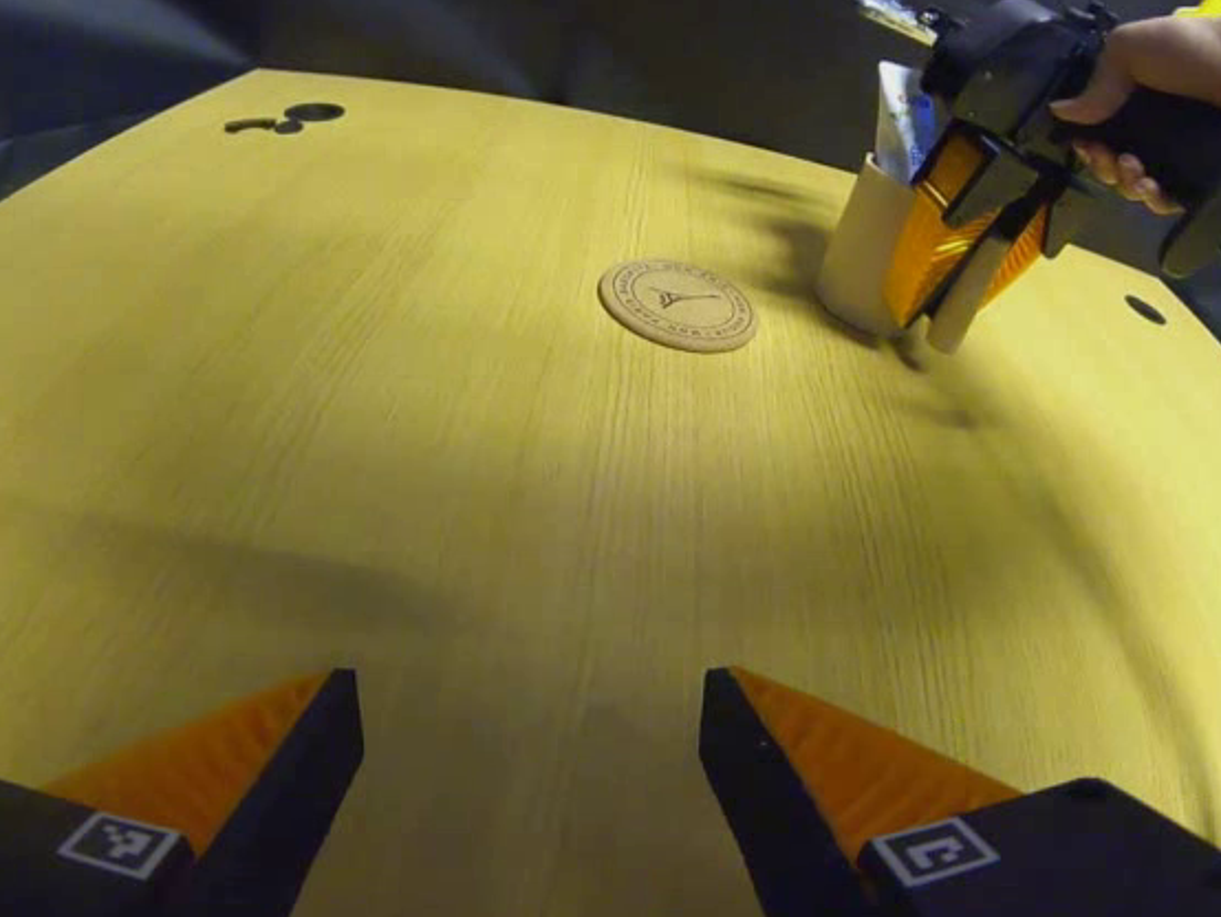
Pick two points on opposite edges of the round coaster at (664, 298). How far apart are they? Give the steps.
Actual size ≈ 9.0 cm
Edge pixels: (599, 283), (754, 327)
Size in pixels = sqrt((754 - 599)^2 + (327 - 283)^2) = 161 px
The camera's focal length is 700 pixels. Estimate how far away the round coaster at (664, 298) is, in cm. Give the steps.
Distance from the camera = focal length * actual size / size in pixels = 700 * 9.0 / 161 = 39.1 cm
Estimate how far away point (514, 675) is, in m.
0.196
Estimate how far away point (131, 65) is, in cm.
56.5
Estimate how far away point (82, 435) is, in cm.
23.7
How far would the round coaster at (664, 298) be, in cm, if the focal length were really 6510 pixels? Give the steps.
Distance from the camera = focal length * actual size / size in pixels = 6510 * 9.0 / 161 = 363.9 cm
